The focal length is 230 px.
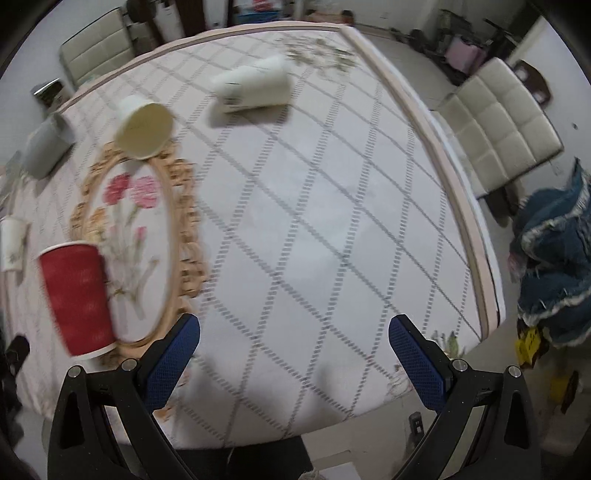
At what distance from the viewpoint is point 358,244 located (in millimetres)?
222

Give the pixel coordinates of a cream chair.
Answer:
(498, 126)

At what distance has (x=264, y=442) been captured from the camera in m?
0.175

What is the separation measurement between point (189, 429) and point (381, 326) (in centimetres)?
23.4

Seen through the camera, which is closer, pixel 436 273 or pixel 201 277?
pixel 201 277

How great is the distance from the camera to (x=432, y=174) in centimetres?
25.0

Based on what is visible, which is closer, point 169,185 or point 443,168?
point 169,185

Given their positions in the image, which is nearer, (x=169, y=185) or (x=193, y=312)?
(x=193, y=312)

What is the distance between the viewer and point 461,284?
8.86 inches

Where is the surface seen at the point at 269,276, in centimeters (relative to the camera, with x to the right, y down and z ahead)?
(-2.2, 2.4, 20.9)

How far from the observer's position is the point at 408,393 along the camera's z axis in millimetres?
196

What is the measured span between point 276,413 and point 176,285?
0.161 meters

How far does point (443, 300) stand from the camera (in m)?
0.219

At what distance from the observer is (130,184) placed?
0.704 ft

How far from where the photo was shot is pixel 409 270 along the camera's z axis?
0.728 feet

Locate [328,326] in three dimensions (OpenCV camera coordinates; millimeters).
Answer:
(32, 71, 205)

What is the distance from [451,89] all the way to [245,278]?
2.532 m

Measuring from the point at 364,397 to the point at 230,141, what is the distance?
316mm
